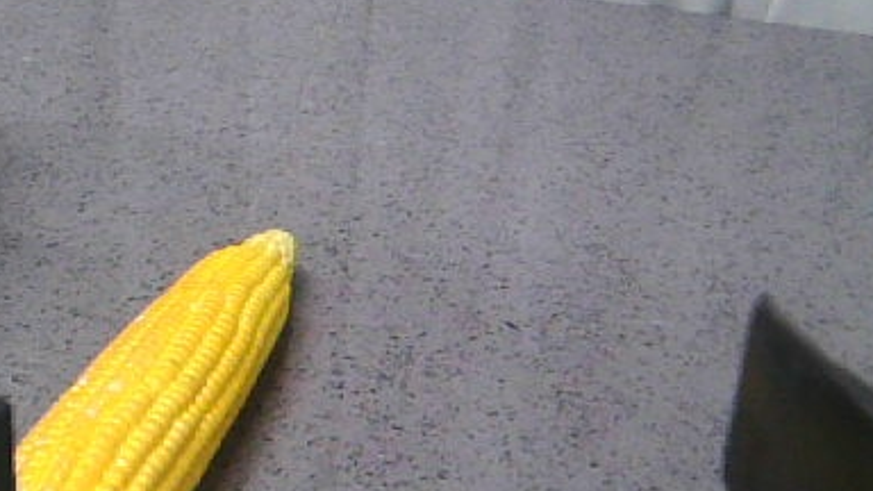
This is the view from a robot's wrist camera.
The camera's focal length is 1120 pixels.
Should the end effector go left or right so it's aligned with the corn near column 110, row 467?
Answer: left
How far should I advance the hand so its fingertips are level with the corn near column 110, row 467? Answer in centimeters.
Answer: approximately 17.0 centimeters
